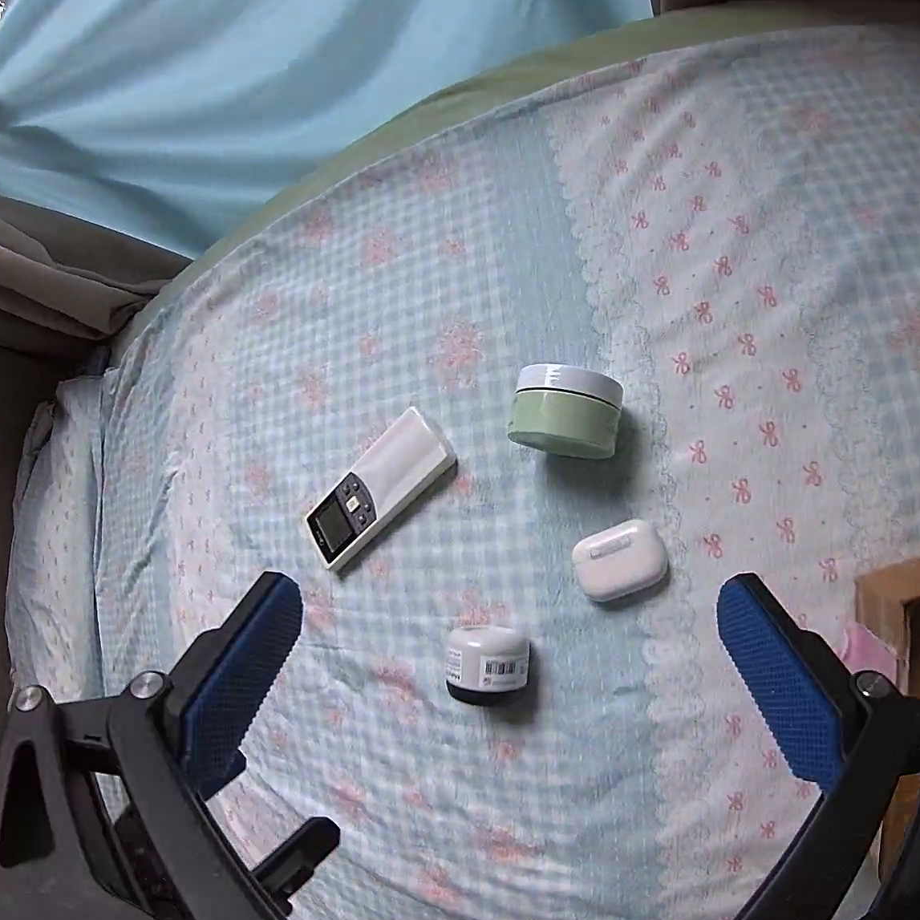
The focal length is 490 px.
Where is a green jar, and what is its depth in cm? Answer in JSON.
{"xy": [566, 412], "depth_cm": 28.1}
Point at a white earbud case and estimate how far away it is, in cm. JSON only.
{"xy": [618, 560], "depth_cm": 29.6}
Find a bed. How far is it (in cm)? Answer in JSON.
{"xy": [866, 228], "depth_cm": 26.2}
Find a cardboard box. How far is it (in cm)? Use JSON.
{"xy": [899, 597], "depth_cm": 15.6}
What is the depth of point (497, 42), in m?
0.595
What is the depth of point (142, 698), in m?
0.062
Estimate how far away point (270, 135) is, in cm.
69.2
